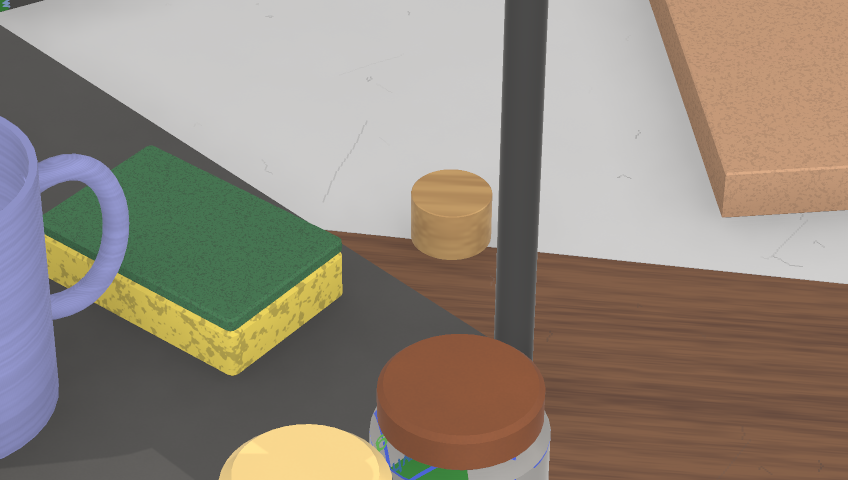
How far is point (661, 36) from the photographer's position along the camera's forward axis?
4.113 feet

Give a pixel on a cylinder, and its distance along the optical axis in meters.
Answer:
(451, 214), 1.106 meters

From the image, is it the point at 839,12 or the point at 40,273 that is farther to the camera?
the point at 839,12

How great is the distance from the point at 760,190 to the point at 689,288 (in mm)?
61

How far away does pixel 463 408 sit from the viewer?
875 millimetres

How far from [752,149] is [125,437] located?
12.12 inches

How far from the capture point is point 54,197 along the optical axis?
112.4 centimetres

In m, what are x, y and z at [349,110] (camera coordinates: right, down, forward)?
(-0.033, -0.058, 1.205)

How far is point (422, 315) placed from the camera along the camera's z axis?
1.064m

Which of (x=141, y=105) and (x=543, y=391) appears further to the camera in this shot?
(x=141, y=105)

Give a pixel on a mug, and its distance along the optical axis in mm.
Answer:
(29, 278), 967 mm

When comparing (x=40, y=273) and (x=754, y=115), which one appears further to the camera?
(x=754, y=115)

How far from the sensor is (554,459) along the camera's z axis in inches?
40.24

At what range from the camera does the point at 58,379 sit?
1.031 meters

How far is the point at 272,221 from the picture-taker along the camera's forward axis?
106.4 cm

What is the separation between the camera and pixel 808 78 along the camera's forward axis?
1187mm

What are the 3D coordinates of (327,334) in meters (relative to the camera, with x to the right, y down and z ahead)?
(-0.038, 0.037, 1.054)

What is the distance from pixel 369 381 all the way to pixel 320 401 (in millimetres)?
22

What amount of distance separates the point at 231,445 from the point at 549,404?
12.9cm
